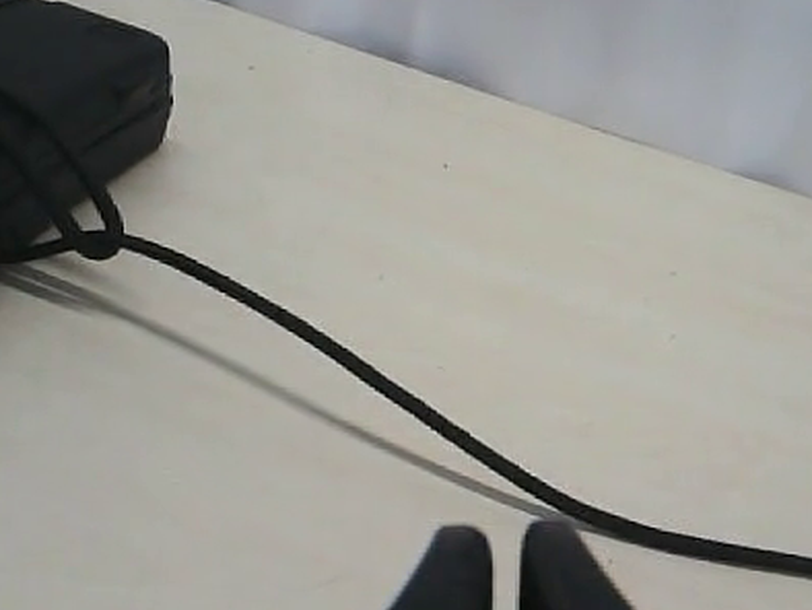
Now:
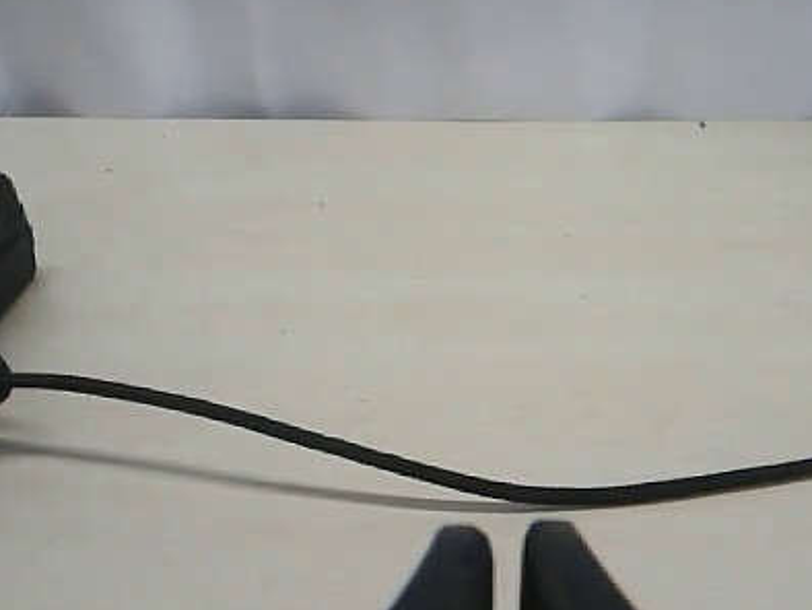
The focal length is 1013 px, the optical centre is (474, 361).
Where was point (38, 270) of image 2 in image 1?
[164, 142]
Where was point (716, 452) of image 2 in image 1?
[768, 529]
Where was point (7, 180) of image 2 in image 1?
[165, 47]
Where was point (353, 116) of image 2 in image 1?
[494, 91]
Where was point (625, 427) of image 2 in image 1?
[686, 476]
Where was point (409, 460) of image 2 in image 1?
[474, 439]
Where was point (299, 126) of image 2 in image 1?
[441, 85]
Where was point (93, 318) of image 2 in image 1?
[204, 205]
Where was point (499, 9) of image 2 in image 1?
[672, 34]
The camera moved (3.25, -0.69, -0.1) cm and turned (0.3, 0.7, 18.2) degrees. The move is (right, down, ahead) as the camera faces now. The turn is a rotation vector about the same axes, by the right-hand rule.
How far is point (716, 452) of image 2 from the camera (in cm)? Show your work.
Same point in image 1: (768, 529)
Lens distortion: small
Corrected for the turn = (768, 529) rotated by (-0.3, -0.7, -18.2) degrees = (793, 436)
Disparity in x = 793 - 716 = 77 px
Pixels from centre = 793 - 474 = 319 px
Depth = (focal length * move right - pixels from centre * move ahead) / disparity = (1013 * 3.25 - 319 * (-0.1)) / 77 = (3292.25 - (-31.9)) / 77 = 3324.15 / 77 = 43.2 cm
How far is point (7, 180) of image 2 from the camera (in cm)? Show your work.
Same point in image 1: (165, 47)
Lens distortion: small
Corrected for the turn = (165, 47) rotated by (-0.3, -0.7, -18.2) degrees = (70, 166)
Disparity in x = 70 - 7 = 63 px
Pixels from centre = 70 - 474 = -404 px
Depth = (focal length * move right - pixels from centre * move ahead) / disparity = (1013 * 3.25 - (-404) * (-0.1)) / 63 = (3292.25 - 40.4) / 63 = 3251.85 / 63 = 51.6 cm
